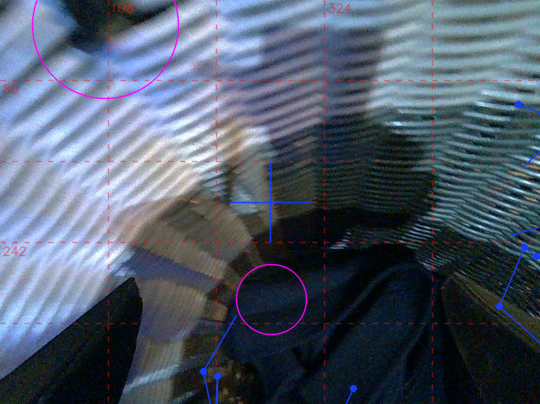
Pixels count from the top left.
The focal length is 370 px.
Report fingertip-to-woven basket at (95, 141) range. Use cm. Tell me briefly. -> 8.8 centimetres in a straight line.
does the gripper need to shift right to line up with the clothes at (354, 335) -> Yep.
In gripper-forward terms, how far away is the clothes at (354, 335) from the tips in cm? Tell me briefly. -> 13.1 centimetres ahead.
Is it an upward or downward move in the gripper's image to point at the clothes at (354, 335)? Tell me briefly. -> Down, toward the clothes at (354, 335).
